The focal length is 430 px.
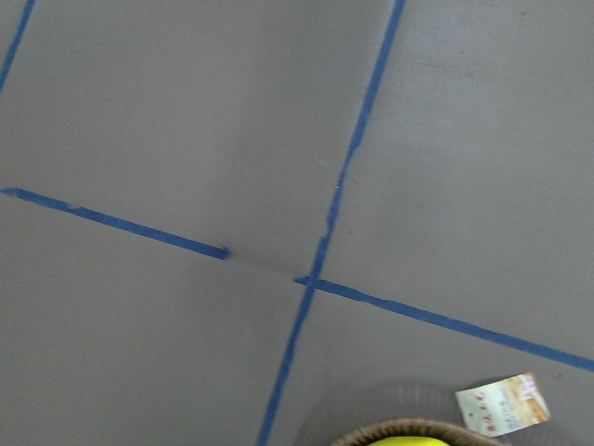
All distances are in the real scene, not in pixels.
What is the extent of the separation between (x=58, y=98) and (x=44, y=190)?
0.101 metres

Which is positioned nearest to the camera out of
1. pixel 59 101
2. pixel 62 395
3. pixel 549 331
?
pixel 549 331

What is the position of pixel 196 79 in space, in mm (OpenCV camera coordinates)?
(-108, -151, 457)

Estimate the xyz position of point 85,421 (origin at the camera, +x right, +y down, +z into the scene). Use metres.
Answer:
(-0.209, 0.196, 0.421)

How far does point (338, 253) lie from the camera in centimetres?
42.2

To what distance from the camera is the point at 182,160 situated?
447 millimetres

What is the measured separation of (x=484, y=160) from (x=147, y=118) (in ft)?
1.145

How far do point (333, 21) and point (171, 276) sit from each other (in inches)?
12.34

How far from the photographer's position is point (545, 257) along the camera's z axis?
0.406m

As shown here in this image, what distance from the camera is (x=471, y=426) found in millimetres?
385

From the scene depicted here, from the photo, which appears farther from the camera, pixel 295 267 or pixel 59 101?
pixel 59 101

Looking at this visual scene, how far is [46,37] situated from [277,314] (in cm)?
39.8

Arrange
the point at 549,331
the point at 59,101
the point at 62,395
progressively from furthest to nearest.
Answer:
the point at 59,101, the point at 62,395, the point at 549,331

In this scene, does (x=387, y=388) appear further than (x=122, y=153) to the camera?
No

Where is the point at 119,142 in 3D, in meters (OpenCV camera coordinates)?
(-0.189, -0.083, 0.454)

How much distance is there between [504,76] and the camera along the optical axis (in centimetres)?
43.1

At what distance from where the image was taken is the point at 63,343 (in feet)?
1.419

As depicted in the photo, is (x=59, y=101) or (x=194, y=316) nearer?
(x=194, y=316)

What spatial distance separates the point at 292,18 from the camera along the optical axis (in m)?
0.456

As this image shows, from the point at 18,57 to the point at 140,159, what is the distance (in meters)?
0.191

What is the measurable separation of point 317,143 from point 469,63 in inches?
6.82

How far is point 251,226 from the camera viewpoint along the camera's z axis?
43.2 cm

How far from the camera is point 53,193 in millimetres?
453
